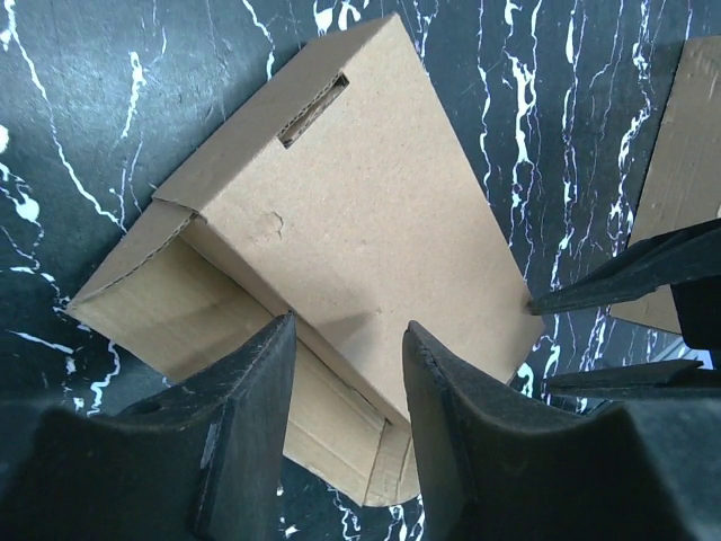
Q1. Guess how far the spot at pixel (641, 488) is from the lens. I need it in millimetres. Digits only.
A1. 32

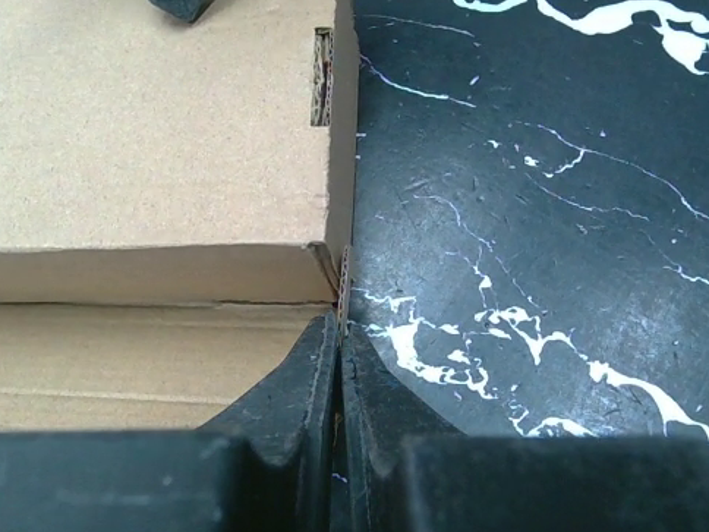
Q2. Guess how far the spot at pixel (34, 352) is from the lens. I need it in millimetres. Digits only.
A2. 170

